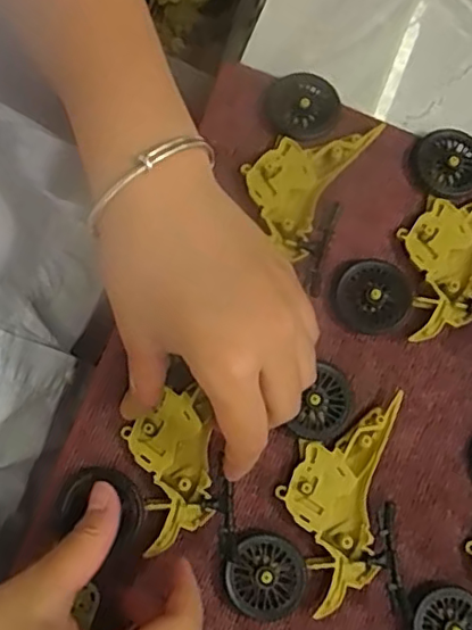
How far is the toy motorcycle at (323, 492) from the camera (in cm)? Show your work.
Endpoints: (401, 389), (243, 614)
Physical span ~ 12.9 cm
Span in pixels = sqrt((401 - 243)**2 + (614 - 389)**2) = 275 px
Focal length ~ 650 px
Distance = focal length * physical span / span in pixels = 650 * 12.9 / 275 = 30.5 cm
